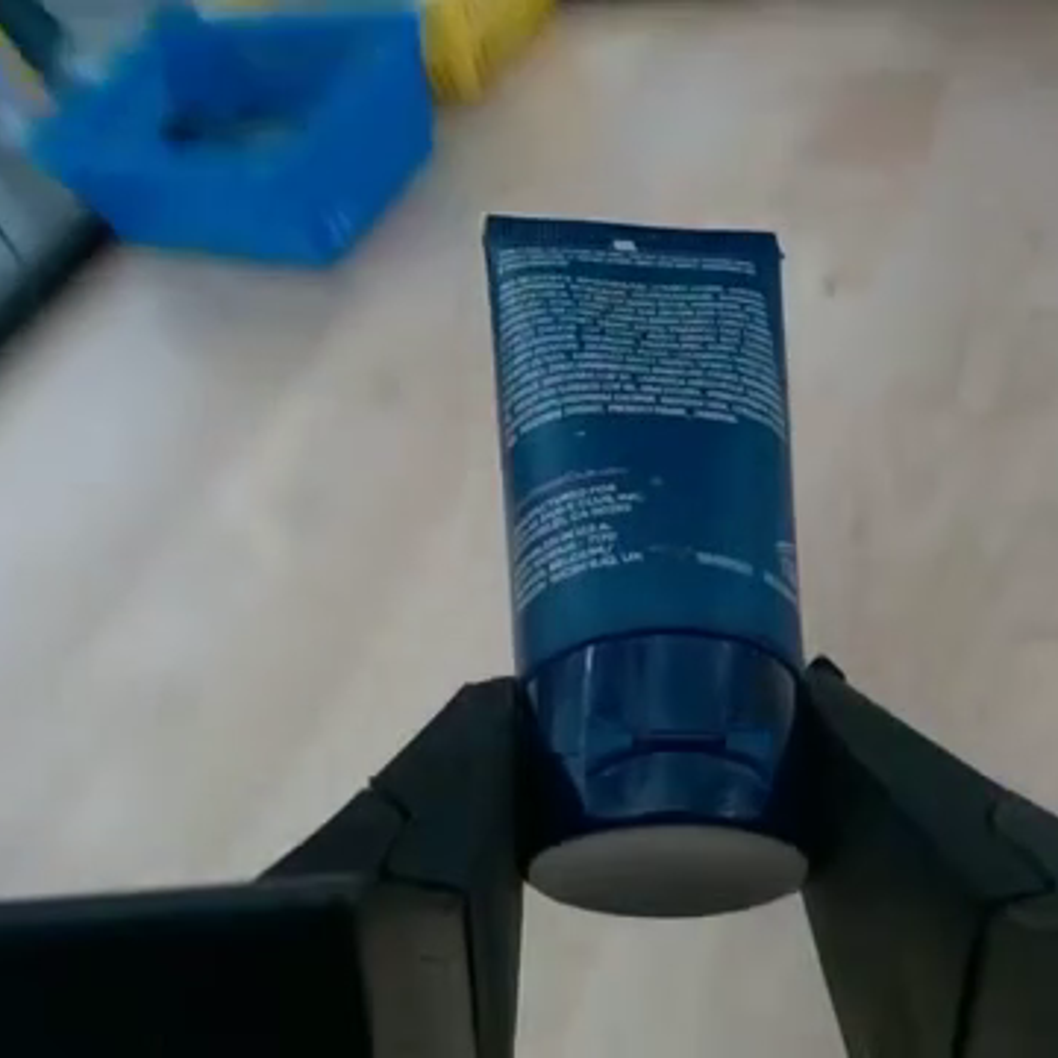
Judging by the image, how wide do you think the dark blue tube is? (in cm)

Approximately 2.9 cm.

Estimate the real-world distance between the blue bin @ (289, 83) and the dark blue tube @ (636, 310). (in cm)

Approximately 41.4 cm.

Which is closer to the camera if you compare the blue bin and the dark blue tube?

The dark blue tube.

